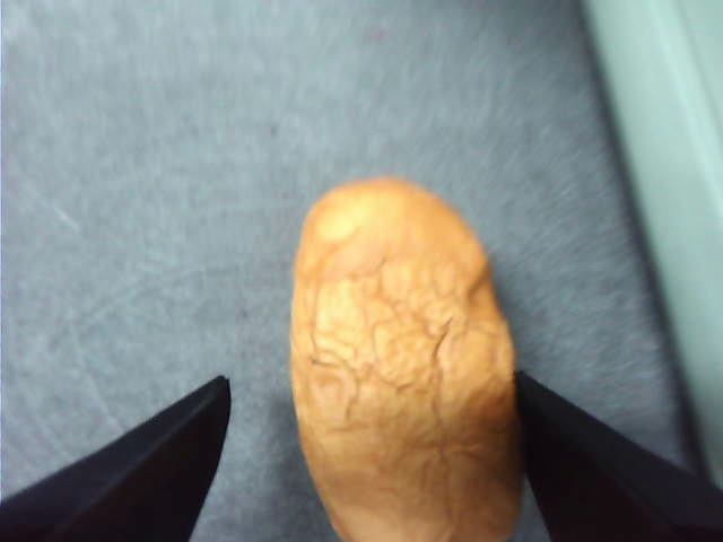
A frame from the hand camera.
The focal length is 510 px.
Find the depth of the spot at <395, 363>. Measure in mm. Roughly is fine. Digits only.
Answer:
102
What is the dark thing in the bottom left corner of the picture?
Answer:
It looks like one of the gripper's fingers, dark and blurry.
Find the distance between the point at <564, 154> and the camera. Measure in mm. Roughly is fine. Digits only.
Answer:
174
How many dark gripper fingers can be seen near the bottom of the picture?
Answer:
Two dark gripper fingers can be seen, one on each side.
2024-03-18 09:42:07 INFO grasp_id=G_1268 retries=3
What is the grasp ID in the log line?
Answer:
The grasp ID is G_1268.
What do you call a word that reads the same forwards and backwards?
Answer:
A word that reads the same forwards and backwards is called a palindrome.
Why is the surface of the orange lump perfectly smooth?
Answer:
It isn't smooth; the surface of the orange lump is wrinkled and cracked.
